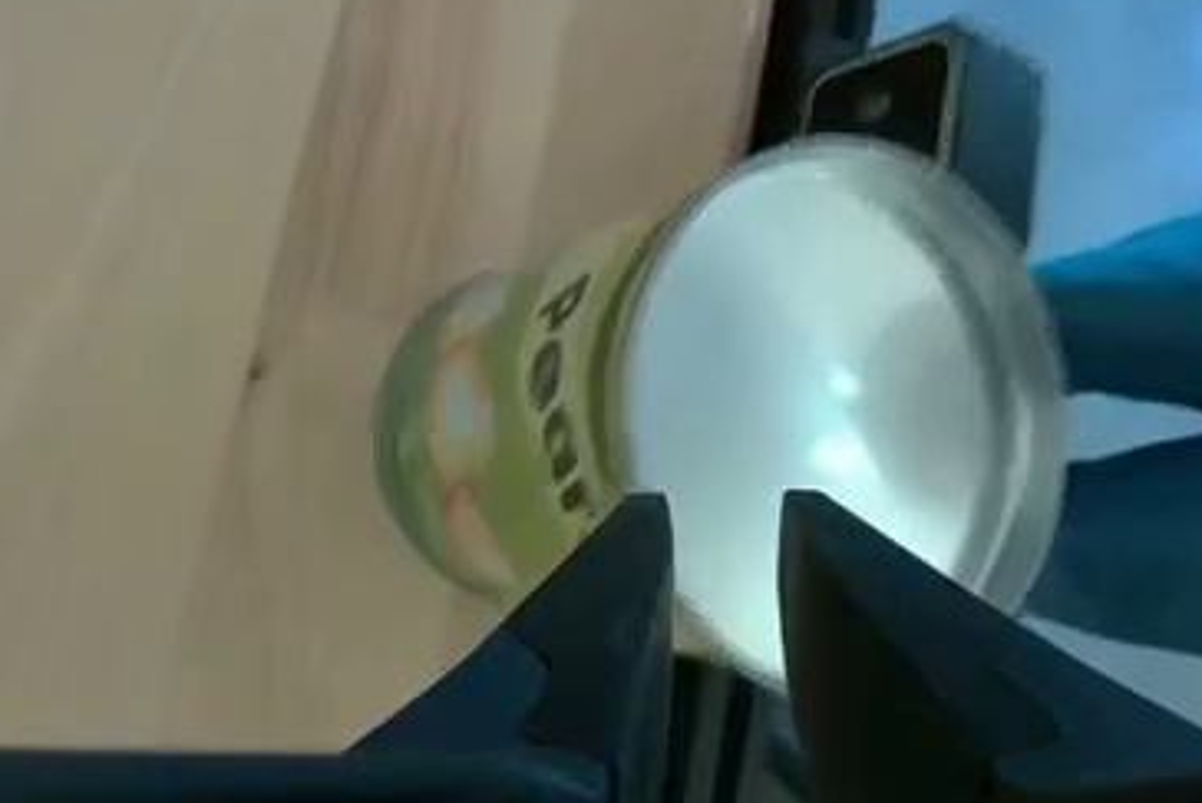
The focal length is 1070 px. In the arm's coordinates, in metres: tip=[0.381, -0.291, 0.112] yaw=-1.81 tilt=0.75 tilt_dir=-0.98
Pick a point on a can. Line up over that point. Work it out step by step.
Can: at (777, 342)
Going straight down, the gripper lands at: (476, 539)
Offset right in the picture: about 0.015 m
Offset up in the picture: about 0.022 m
Picture right, in the arm's axes = (cos(yaw), sin(yaw)) = (cos(-1.81), sin(-1.81)) = (-0.237, -0.972)
Picture up, in the arm's axes = (-sin(yaw), cos(yaw)) = (0.972, -0.237)
Move = offset right * picture right + offset up * picture up = 0.015 * (-0.237, -0.972) + 0.022 * (0.972, -0.237) = (0.018, -0.020) m
New position = tip + move = (0.381, -0.291) + (0.018, -0.020) = (0.399, -0.311) m
Distance to move = sqrt(0.018^2 + (-0.020)^2) = 0.027 m
Lined up before the move (within 0.02 m)? 0.027 >= 0.02, so no
